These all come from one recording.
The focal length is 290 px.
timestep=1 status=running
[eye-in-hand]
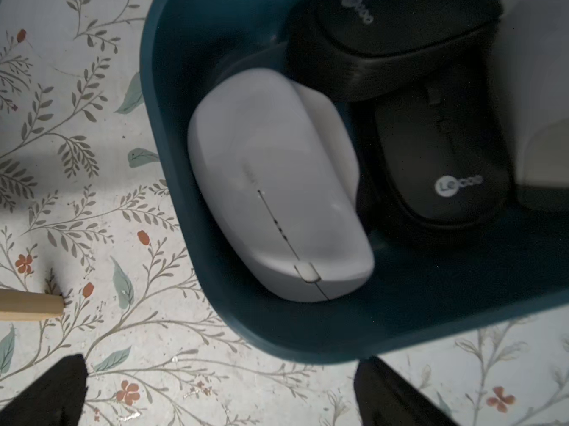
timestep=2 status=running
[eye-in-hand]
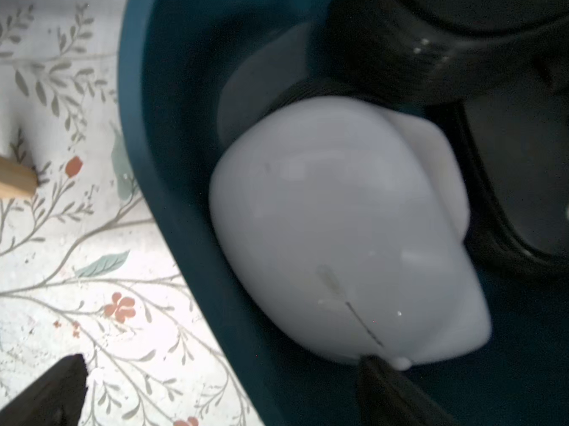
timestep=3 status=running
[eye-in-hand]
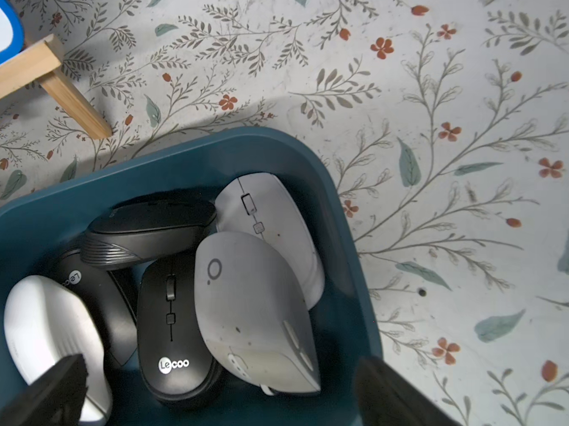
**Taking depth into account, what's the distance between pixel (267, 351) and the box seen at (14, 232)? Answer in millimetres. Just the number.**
191

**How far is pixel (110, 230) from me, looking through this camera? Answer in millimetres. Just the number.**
165

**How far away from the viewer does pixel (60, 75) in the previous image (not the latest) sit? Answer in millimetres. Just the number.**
107

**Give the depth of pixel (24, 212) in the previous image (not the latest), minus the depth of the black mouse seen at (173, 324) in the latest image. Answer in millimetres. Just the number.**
-56

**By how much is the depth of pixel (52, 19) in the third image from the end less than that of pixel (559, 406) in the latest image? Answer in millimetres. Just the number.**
51

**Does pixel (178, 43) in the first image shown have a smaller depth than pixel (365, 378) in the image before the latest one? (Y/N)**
N

